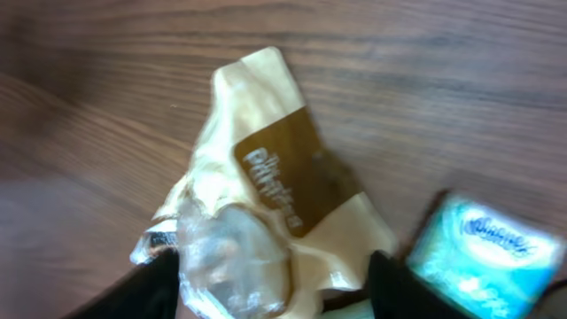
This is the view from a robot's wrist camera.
I want to know the distance between the gripper fingertips and the teal packet.

12.1 cm

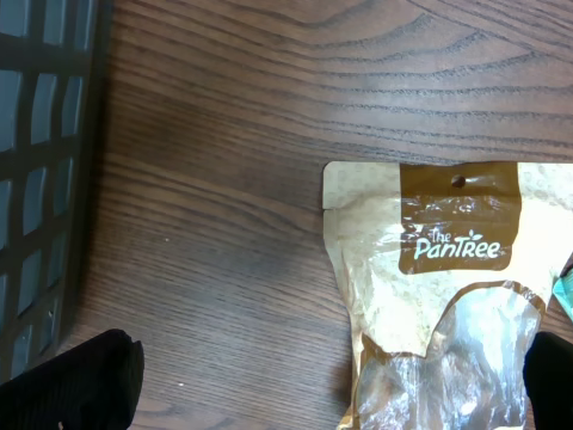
I want to know the distance between the gripper fingertips and the tan label @ x=460, y=198.

14.9 cm

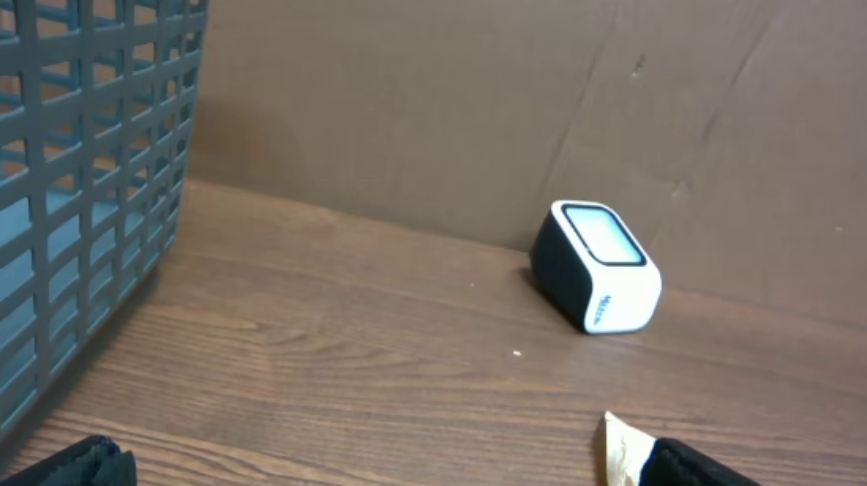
I want to know the distance between the gripper fingertips and the basket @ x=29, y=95.

17.5 cm

